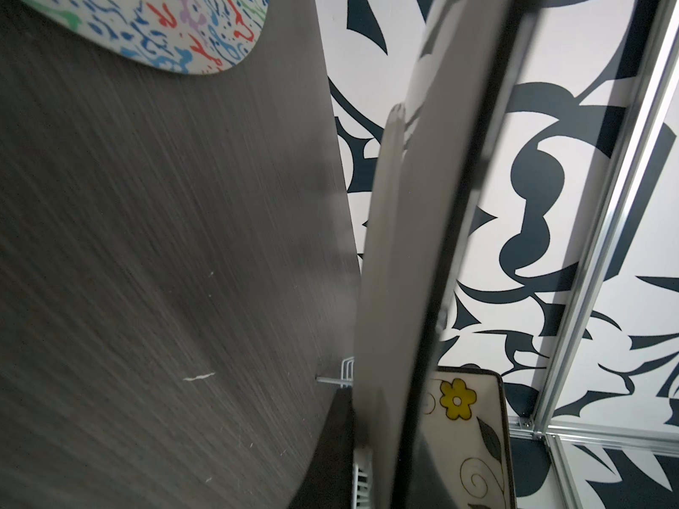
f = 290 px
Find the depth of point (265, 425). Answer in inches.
around 9.6 in

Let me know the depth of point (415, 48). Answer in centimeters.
around 35.9 cm

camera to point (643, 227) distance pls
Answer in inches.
around 15.8 in

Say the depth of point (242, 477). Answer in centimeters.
around 21.8 cm

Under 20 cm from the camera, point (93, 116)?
yes

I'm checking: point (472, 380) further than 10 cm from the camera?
yes

